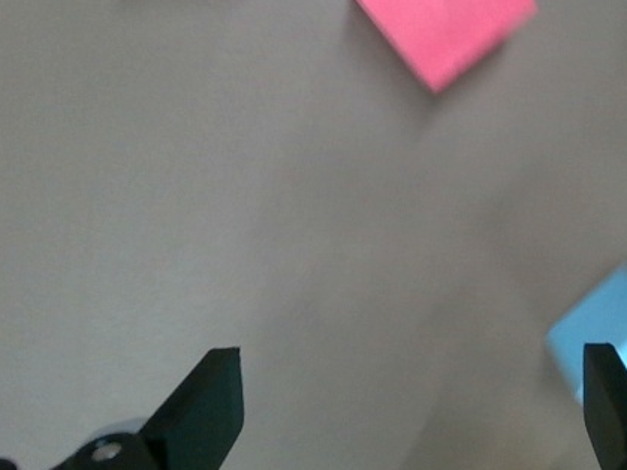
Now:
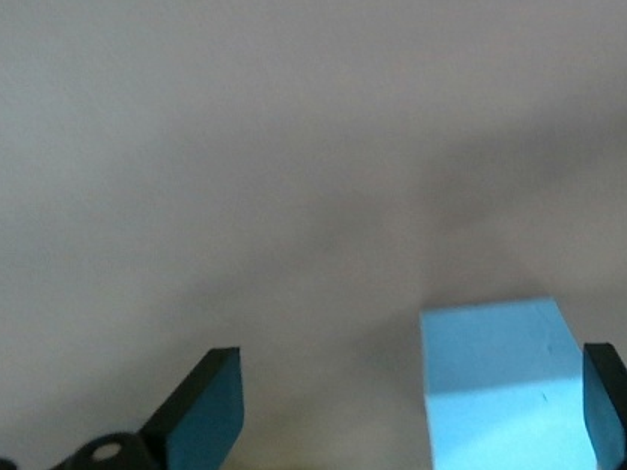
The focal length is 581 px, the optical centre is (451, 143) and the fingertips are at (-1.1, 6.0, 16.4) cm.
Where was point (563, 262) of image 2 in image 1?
[613, 238]
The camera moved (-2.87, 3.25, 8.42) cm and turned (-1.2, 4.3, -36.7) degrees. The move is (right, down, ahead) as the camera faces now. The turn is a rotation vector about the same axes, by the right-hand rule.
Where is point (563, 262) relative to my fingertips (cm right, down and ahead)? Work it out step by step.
Same point in image 1: (613, 238)
Lens distortion: small
Corrected for the turn = (613, 238) rotated by (1.2, -4.3, 36.7) degrees = (486, 288)
Shift in x = 486 - 563 = -77 px
Pixels from centre = 486 - 451 = 35 px
Depth = (focal length × move right - pixels from centre × move ahead) / shift = (581 × (-2.87) - 35 × 8.42) / (-77) = (-1667.47 - 294.7) / (-77) = -1962.17 / (-77) = 25.5 cm
Right of the camera = (x - centre x) × depth / focal length = (563 - 451) × 25.5 / 581 = 4.9 cm
Down from the camera = (y - centre y) × depth / focal length = (262 - 143) × 25.5 / 581 = 5.2 cm
From the fingertips = (right, down, depth) - fingertips = (4.9, 5.2, 25.5) - (-1.1, 6.0, 16.4) = (6.0, -0.8, 9.1) cm
Between the fingers? no
